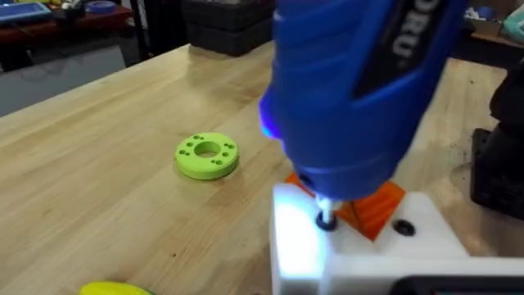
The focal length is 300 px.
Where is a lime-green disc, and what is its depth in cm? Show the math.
Pixel: (206, 152)
Endpoints: (174, 156), (237, 156)
Size in pixels = 237 − 174 = 63 px
Physical size ≈ 8.8 cm
Depth = focal length × physical size / size in pixels = 300 × 8.8 / 63 = 41.9 cm
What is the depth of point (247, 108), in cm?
56.7
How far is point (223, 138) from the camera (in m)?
0.45
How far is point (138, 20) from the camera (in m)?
2.60
